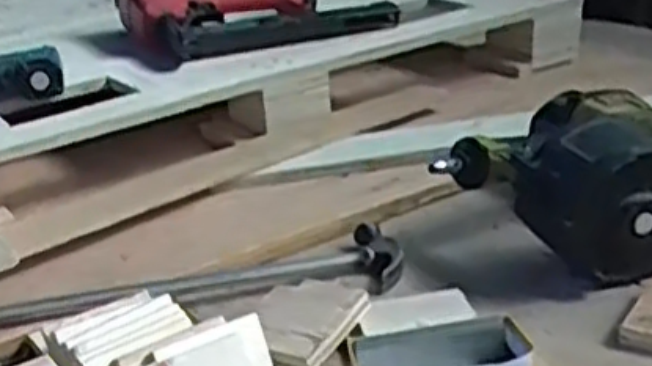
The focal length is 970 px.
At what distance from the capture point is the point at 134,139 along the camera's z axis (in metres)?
1.074

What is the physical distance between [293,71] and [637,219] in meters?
0.463

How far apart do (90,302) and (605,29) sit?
96.1cm

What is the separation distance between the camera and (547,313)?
0.816m

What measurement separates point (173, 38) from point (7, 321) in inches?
17.35

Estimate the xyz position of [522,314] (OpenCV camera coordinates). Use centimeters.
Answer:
(16.0, 10.8, 81.1)

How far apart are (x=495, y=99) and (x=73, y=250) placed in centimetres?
56.9

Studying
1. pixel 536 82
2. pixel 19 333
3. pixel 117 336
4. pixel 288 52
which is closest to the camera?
pixel 117 336

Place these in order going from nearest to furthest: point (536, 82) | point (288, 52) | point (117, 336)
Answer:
1. point (117, 336)
2. point (288, 52)
3. point (536, 82)

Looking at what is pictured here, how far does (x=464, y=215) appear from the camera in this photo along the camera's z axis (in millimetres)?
966

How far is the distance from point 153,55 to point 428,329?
55.4 cm

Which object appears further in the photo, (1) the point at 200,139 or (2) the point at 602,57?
(2) the point at 602,57

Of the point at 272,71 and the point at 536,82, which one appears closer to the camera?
the point at 272,71

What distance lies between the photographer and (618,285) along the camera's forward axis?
83.7 centimetres

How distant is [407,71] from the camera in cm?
134.2

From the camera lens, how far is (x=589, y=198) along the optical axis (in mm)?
774

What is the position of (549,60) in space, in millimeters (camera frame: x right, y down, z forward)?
(288, -159, 1298)

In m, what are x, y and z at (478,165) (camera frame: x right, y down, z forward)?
(0.135, -0.015, 0.883)

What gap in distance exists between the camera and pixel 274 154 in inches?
41.79

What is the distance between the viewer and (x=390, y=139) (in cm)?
110.1

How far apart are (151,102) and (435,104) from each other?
359mm

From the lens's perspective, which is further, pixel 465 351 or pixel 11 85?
pixel 11 85

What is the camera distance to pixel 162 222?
3.098 ft
